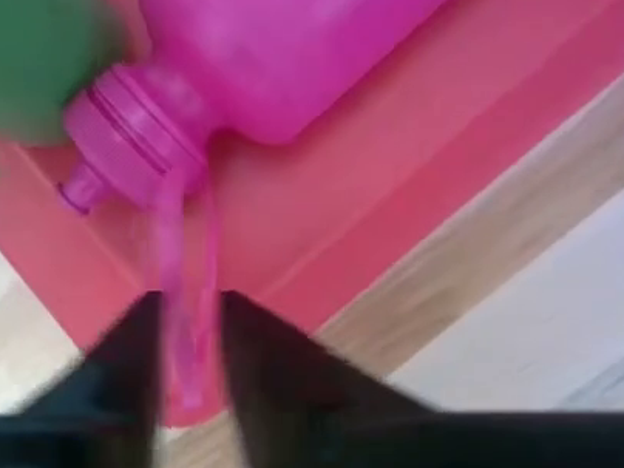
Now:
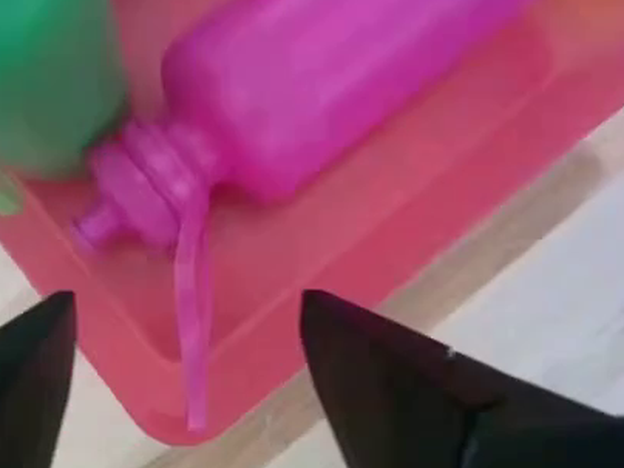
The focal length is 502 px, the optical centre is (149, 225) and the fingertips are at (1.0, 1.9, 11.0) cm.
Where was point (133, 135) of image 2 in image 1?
[104, 86]
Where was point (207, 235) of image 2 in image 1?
[210, 192]
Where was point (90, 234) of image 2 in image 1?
[76, 200]
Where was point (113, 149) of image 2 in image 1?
[84, 104]
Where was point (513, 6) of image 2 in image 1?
out of view
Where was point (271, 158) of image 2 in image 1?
[263, 97]
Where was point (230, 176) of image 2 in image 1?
[226, 122]
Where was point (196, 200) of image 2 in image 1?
[183, 153]
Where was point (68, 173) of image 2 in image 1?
[61, 138]
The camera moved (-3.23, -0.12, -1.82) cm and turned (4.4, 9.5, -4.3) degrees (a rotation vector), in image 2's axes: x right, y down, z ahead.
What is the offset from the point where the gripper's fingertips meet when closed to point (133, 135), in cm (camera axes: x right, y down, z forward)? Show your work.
In image 1: (104, 86)
Lens distortion: small
With the camera's turn undone = (104, 86) rotated by (-4.4, -9.5, 4.3) degrees = (29, 117)
Parallax in x = 29 - 133 = -104 px
Pixels from centre = 29 - 149 = -120 px
Depth = (focal length * move right - pixels from centre * move ahead) / parallax = (502 * (-3.23) - (-120) * (-1.82)) / (-104) = (-1621.46 - 218.4) / (-104) = -1839.86 / (-104) = 17.7 cm
Right of the camera = (x - centre x) * depth / focal length = (133 - 149) * 17.7 / 502 = -0.6 cm
Down from the camera = (y - centre y) * depth / focal length = (135 - 225) * 17.7 / 502 = -3.2 cm
Offset = (right, down, depth) - fingertips = (-0.6, -3.2, 17.7) - (1.0, 1.9, 11.0) = (-1.6, -5.1, 6.7) cm
If I closed now, would that point be between the fingertips? no
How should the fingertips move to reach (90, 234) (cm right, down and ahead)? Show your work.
In image 1: (76, 200)
Lens distortion: small
With the camera's turn undone = (76, 200) rotated by (-4.4, -9.5, 4.3) degrees = (-11, 230)
Parallax in x = -11 - 90 = -101 px
Pixels from centre = -11 - 149 = -160 px
Depth = (focal length * move right - pixels from centre * move ahead) / parallax = (502 * (-3.23) - (-160) * (-1.82)) / (-101) = (-1621.46 - 291.2) / (-101) = -1912.66 / (-101) = 18.9 cm
Right of the camera = (x - centre x) * depth / focal length = (90 - 149) * 18.9 / 502 = -2.2 cm
Down from the camera = (y - centre y) * depth / focal length = (234 - 225) * 18.9 / 502 = 0.3 cm
Offset = (right, down, depth) - fingertips = (-2.2, 0.3, 18.9) - (1.0, 1.9, 11.0) = (-3.2, -1.6, 7.9) cm
If I closed now, would that point be between the fingertips? no
